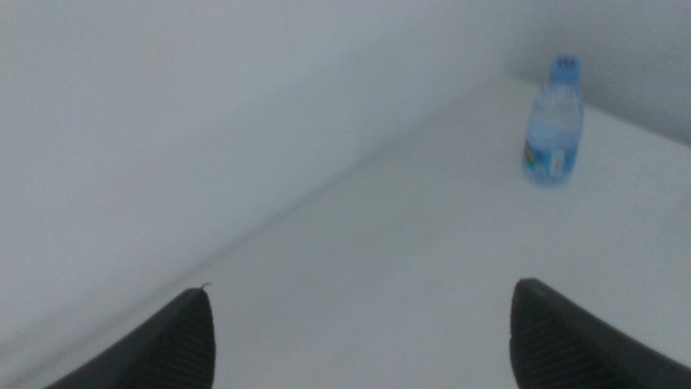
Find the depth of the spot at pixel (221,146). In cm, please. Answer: Roughly 57.8 centimetres.
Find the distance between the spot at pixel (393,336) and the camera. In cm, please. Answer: About 53.6 centimetres from the camera.
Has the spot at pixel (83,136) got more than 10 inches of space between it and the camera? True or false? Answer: true
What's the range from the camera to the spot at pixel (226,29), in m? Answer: The depth is 0.509 metres.
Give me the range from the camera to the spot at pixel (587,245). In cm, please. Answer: It's 58.0 centimetres away.
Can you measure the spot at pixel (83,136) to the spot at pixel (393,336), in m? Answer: Close to 0.376 metres.
